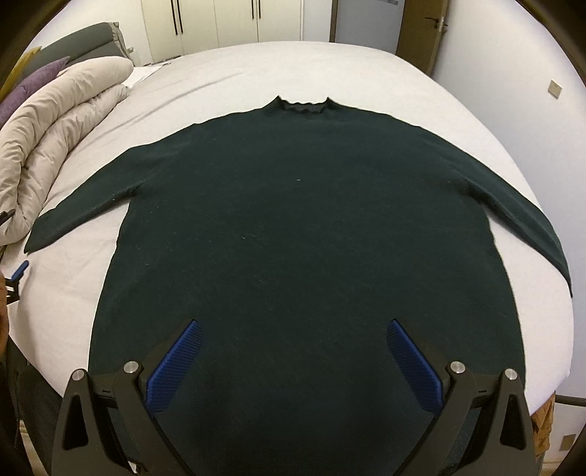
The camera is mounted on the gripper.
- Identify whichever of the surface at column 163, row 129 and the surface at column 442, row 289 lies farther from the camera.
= surface at column 163, row 129
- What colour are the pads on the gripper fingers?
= Dark blue
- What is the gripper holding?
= The grippers don't appear to be holding anything.
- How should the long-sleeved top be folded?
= Smooth it flat, fold both sleeves inward across the body, then bring the hem up towards the collar.
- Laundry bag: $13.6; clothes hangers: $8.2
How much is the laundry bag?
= The laundry bag costs $13.6.
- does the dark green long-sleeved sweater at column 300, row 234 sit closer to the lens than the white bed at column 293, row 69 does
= Yes
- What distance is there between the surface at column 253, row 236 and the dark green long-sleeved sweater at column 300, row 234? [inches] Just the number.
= 1.7
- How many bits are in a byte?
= Eight bits
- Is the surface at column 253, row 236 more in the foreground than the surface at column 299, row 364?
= No
